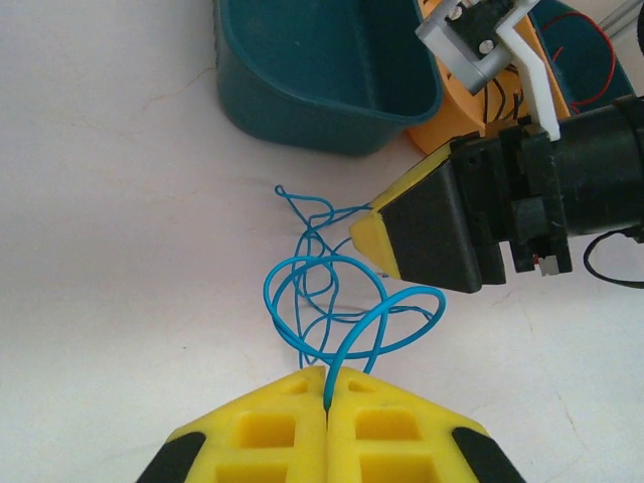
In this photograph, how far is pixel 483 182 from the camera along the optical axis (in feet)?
0.537

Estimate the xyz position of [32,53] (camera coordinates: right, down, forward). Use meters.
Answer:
(-0.172, -0.111, 0.233)

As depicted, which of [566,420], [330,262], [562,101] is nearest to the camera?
[330,262]

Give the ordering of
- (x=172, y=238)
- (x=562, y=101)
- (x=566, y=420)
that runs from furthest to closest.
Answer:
(x=562, y=101)
(x=566, y=420)
(x=172, y=238)

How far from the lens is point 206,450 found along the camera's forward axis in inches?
2.32

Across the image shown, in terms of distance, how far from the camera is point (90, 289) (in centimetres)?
20.1

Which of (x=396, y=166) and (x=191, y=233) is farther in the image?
(x=396, y=166)

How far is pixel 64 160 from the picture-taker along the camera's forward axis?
21.9 cm

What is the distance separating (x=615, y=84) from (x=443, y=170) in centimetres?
47.8

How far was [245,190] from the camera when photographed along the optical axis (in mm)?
262

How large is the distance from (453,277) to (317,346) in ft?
0.342

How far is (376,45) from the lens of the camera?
0.357 m

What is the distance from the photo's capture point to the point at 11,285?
0.613 ft

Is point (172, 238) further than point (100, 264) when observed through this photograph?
Yes

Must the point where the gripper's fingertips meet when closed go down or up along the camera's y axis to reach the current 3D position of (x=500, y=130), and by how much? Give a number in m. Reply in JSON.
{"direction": "up", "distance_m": 0.083}

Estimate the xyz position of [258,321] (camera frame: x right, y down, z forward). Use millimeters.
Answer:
(-38, 47, 233)

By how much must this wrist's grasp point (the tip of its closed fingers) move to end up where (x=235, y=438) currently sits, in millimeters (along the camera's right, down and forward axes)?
(-16, -3, -30)

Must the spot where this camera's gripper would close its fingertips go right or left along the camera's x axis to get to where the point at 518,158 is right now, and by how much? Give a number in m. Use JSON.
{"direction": "right", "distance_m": 0.077}

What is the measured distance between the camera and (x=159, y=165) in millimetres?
242

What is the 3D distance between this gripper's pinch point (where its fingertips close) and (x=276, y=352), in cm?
14.4

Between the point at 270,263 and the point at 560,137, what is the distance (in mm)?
169

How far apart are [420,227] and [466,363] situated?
163 mm

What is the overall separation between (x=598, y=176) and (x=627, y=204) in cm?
1.7

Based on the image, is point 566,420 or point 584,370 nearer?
point 566,420

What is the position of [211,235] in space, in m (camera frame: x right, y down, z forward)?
(-0.067, -0.003, 0.240)

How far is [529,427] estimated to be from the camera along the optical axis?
11.59 inches

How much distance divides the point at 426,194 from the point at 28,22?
260mm
